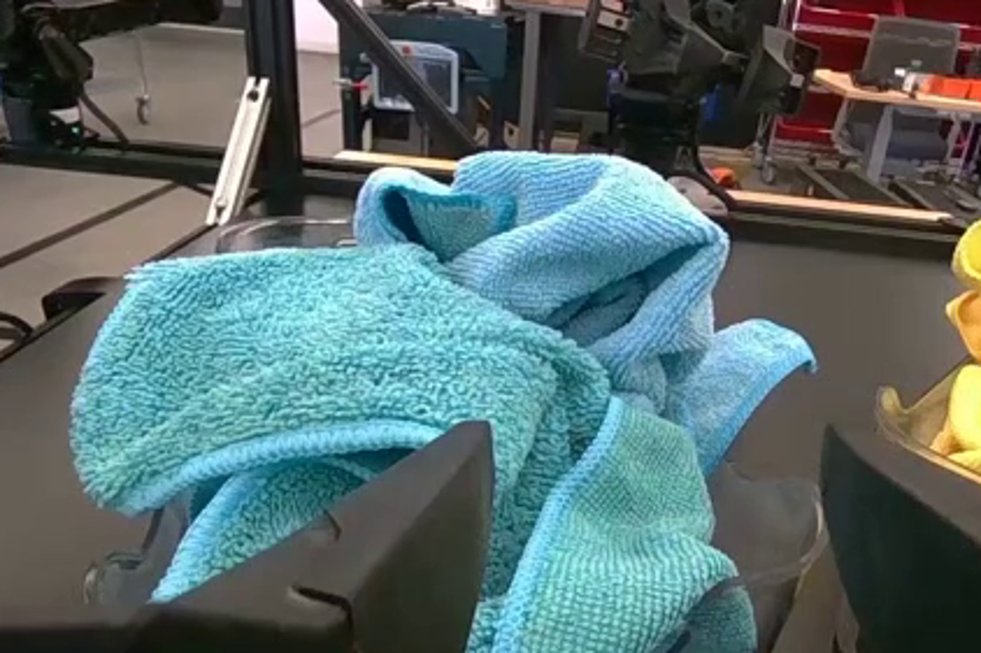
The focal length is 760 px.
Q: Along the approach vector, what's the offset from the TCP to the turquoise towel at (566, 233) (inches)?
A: Still 4.7 inches.
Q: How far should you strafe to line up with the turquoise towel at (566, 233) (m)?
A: Maybe 0.018 metres left.
